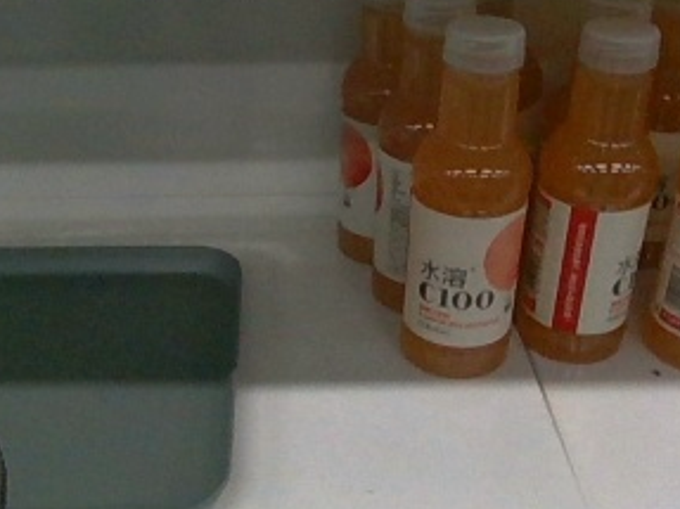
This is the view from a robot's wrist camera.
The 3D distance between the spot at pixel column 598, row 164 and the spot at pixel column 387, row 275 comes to 15.2 cm.
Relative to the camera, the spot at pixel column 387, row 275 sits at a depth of 59.7 cm.
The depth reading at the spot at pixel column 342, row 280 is 62.8 cm.
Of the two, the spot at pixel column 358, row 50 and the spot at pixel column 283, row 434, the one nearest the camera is the spot at pixel column 283, row 434.
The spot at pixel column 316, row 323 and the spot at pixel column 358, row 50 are 18.6 cm apart.
